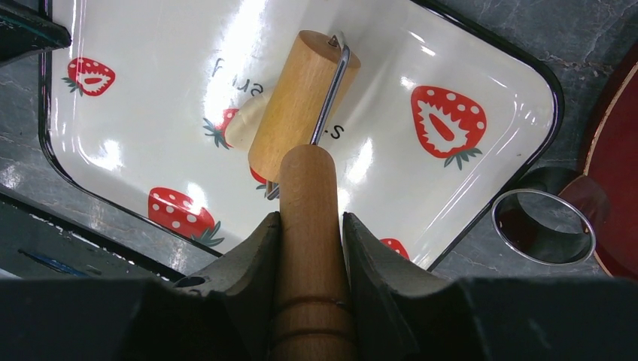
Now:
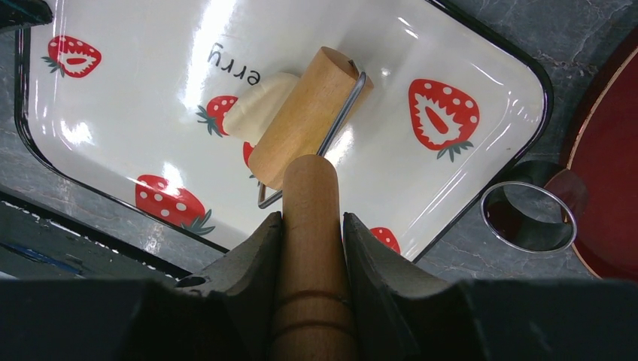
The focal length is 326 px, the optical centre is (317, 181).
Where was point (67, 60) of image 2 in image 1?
[85, 80]
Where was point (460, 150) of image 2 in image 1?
[468, 158]
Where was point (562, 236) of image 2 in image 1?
[581, 247]
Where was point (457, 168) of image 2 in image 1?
[465, 175]
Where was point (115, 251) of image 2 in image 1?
[131, 262]
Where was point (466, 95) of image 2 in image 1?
[471, 100]
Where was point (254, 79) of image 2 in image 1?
[257, 91]
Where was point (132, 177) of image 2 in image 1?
[145, 189]
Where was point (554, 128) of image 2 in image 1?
[569, 133]
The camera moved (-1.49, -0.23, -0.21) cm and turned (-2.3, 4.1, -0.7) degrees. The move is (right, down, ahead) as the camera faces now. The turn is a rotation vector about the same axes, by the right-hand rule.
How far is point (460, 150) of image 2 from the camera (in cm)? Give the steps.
Same point in image 1: (468, 158)
Lens distortion: small
With the camera's turn undone = (468, 158) rotated by (2.3, -4.1, 0.7) degrees = (441, 147)
Shift in x = 441 − 460 = -19 px
Pixels from centre = 441 − 317 = 124 px
Depth = (focal length × move right − pixels from centre × move ahead) ÷ shift = (326 × (-1.49) − 124 × (-0.21)) ÷ (-19) = (-485.74 − (-26.04)) ÷ (-19) = -459.7 ÷ (-19) = 24.2 cm
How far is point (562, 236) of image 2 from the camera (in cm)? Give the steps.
Same point in image 1: (581, 247)
Lens distortion: small
With the camera's turn undone = (581, 247) rotated by (2.3, -4.1, 0.7) degrees = (542, 233)
Shift in x = 542 − 562 = -20 px
Pixels from centre = 542 − 317 = 225 px
Depth = (focal length × move right − pixels from centre × move ahead) ÷ shift = (326 × (-1.49) − 225 × (-0.21)) ÷ (-20) = (-485.74 − (-47.25)) ÷ (-20) = -438.49 ÷ (-20) = 21.9 cm
